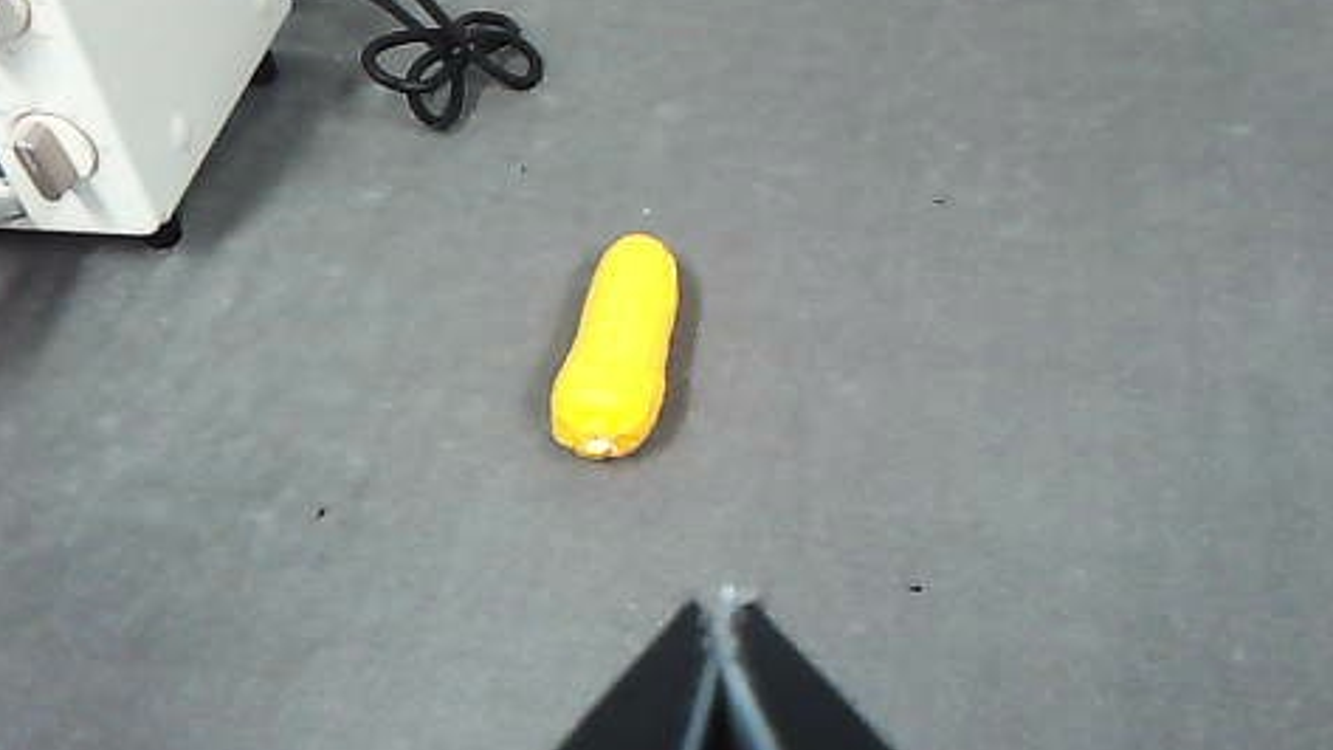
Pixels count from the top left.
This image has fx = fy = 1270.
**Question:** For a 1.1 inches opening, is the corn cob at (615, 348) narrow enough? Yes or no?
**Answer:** no

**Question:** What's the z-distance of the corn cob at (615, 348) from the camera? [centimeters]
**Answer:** approx. 53.9 centimeters

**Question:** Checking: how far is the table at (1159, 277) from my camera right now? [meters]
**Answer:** approx. 0.622 meters

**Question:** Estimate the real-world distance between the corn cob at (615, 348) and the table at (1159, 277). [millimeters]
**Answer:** approx. 274 millimeters

